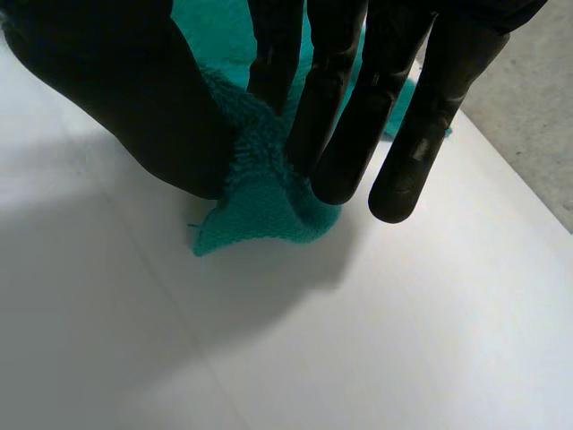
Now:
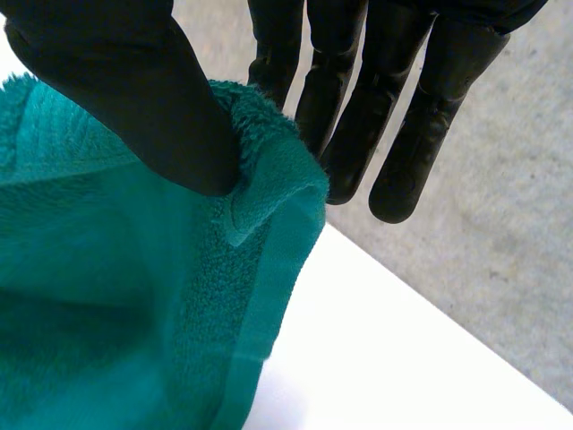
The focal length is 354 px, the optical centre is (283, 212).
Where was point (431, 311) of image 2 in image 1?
[492, 151]
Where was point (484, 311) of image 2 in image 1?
[561, 163]
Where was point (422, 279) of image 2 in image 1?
[491, 115]
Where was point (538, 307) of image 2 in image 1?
out of view
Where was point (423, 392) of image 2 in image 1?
[476, 194]
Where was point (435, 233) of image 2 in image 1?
[533, 52]
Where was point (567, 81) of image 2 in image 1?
out of view
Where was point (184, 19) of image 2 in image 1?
out of view
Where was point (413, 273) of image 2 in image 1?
[482, 107]
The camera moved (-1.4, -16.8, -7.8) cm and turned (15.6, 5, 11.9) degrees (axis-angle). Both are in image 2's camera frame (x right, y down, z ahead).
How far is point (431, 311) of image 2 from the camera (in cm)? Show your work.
Match in image 1: (492, 151)
Lens distortion: small
With the camera's turn undone = (492, 151) rotated by (-15.6, -5, -11.9) degrees = (442, 212)
Disparity in y = 212 − 311 = -99 px
Pixels from centre = 212 − 212 = 0 px
Depth = (focal length × move down − pixels from centre × move ahead) ÷ disparity = (354 × (-16.8) − 0 × (-7.8)) ÷ (-99) = (-5947.2 − 0) ÷ (-99) = -5947.2 ÷ (-99) = 60.1 cm
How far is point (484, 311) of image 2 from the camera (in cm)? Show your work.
Match in image 1: (561, 163)
Lens distortion: small
With the camera's turn undone = (561, 163) rotated by (-15.6, -5, -11.9) degrees = (504, 210)
Disparity in y = 210 − 311 = -101 px
Pixels from centre = 210 − 212 = -2 px
Depth = (focal length × move down − pixels from centre × move ahead) ÷ disparity = (354 × (-16.8) − (-2) × (-7.8)) ÷ (-101) = (-5947.2 − 15.6) ÷ (-101) = -5962.8 ÷ (-101) = 59.0 cm
